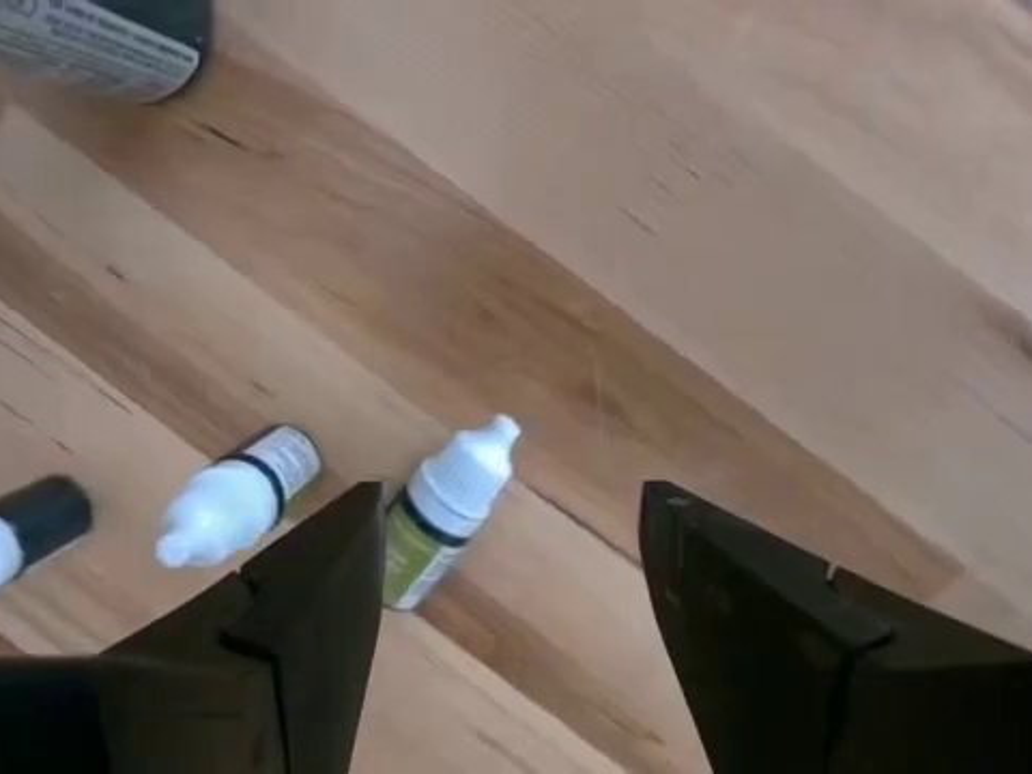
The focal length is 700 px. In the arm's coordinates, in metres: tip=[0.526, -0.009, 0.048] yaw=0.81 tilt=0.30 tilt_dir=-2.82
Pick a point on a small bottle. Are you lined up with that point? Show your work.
Small bottle: pixel (20, 527)
Going straight down, the gripper lands at: (558, 429)
Offset right in the picture ~ -0.119 m
Offset up in the picture ~ -0.025 m
Picture right, in the arm's axes = (cos(yaw), sin(yaw)) = (cos(0.81), sin(0.81)) = (0.689, 0.724)
Picture up, in the arm's axes = (-sin(yaw), cos(yaw)) = (-0.724, 0.689)
Move = offset right * picture right + offset up * picture up = -0.119 * (0.689, 0.724) + (-0.025) * (-0.724, 0.689) = (-0.064, -0.103) m
Goal = tip + move = (0.526, -0.009) + (-0.064, -0.103) = (0.462, -0.112) m
Distance to move = sqrt((-0.064)**2 + (-0.103)**2) = 0.121 m
Lined up (within 0.02 m)? 0.121 >= 0.02, so no
